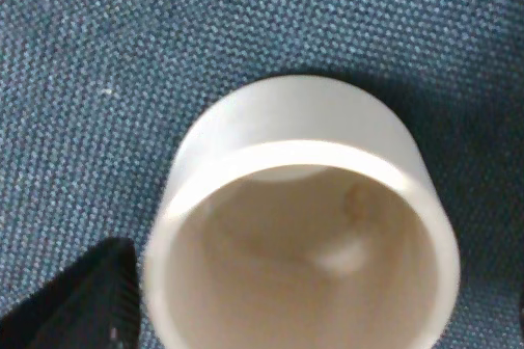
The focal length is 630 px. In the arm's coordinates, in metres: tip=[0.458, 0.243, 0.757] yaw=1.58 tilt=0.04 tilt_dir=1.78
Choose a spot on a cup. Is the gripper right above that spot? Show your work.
Cup: at (301, 250)
Going straight down, the gripper lands at: (319, 225)
Gap right in the image ≈ -0.004 m
Gap up in the image ≈ -0.006 m
Image right, in the arm's axes = (cos(yaw), sin(yaw)) = (cos(1.58), sin(1.58)) = (-0.009, 1.000)
Image up, in the arm's axes = (-sin(yaw), cos(yaw)) = (-1.000, -0.009)
Move = gap right × image right + gap up × image up = -0.004 × (-0.009, 1.000) + (-0.006) × (-1.000, -0.009) = (0.006, -0.004) m
Target = tip + move = (0.458, 0.243) + (0.006, -0.004) = (0.464, 0.239) m
Length of the move = √(0.006² + (-0.004)²) = 0.007 m
Lined up (within 0.02 m)? 0.007 < 0.02, so yes
